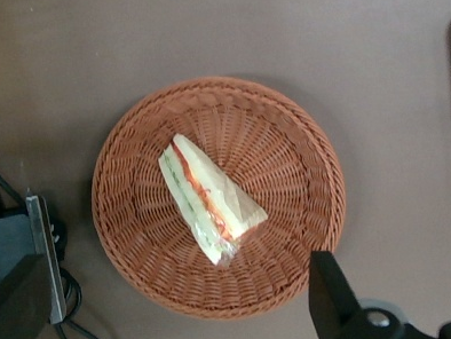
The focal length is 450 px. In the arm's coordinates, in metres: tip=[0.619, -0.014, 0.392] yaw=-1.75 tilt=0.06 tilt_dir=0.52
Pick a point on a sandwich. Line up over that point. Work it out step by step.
Sandwich: at (210, 198)
Going straight down, the gripper lands at: (239, 117)
Gap right in the picture ≈ -0.029 m
Gap up in the picture ≈ -0.076 m
Picture right, in the arm's axes = (cos(yaw), sin(yaw)) = (cos(-1.75), sin(-1.75)) = (-0.178, -0.984)
Picture up, in the arm's axes = (-sin(yaw), cos(yaw)) = (0.984, -0.178)
Move = gap right × picture right + gap up × picture up = -0.029 × (-0.178, -0.984) + (-0.076) × (0.984, -0.178) = (-0.070, 0.042) m
New position = tip + move = (0.619, -0.014) + (-0.070, 0.042) = (0.549, 0.028) m
Distance to move = √((-0.070)² + 0.042²) = 0.082 m
Lined up before the move (within 0.02 m)? 0.082 ≥ 0.02, so no
